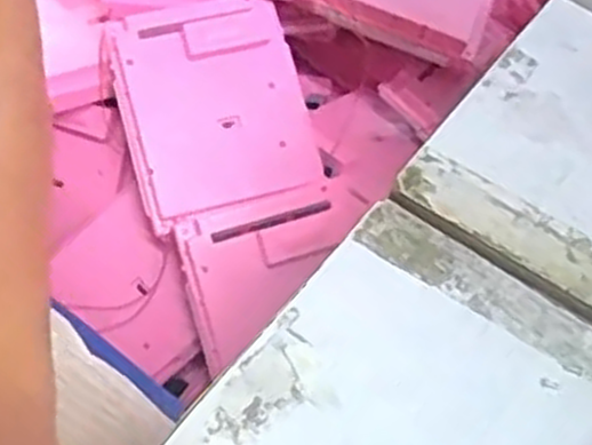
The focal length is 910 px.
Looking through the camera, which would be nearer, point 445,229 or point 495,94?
point 445,229

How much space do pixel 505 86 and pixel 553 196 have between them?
0.216 ft

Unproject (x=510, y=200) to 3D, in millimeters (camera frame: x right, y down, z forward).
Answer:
(88, -9, 380)

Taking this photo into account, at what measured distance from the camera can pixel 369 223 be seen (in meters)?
0.378

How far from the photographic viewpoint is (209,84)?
2.164ft

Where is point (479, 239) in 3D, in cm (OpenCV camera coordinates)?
(7.3, 0.7, 37.1)

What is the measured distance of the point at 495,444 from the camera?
32.6 cm

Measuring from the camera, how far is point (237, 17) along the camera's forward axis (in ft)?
2.203

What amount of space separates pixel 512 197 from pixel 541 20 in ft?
0.407

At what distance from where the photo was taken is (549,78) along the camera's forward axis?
0.427m

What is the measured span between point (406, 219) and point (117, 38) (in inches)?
13.88

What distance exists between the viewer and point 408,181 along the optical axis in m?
0.381

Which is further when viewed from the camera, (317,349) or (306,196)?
(306,196)

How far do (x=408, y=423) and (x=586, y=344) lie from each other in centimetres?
7.9

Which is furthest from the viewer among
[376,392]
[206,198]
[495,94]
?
[206,198]

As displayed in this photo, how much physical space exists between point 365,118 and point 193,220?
226 mm

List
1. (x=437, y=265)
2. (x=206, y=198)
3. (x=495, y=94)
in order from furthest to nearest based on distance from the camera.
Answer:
1. (x=206, y=198)
2. (x=495, y=94)
3. (x=437, y=265)

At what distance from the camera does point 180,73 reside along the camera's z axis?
654 millimetres

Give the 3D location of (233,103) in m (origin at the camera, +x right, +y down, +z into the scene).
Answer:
(-0.045, -0.087, 0.660)

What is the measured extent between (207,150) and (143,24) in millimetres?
103

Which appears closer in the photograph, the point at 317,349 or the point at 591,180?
the point at 317,349

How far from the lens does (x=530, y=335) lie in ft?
1.161

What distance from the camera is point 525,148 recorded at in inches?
15.67
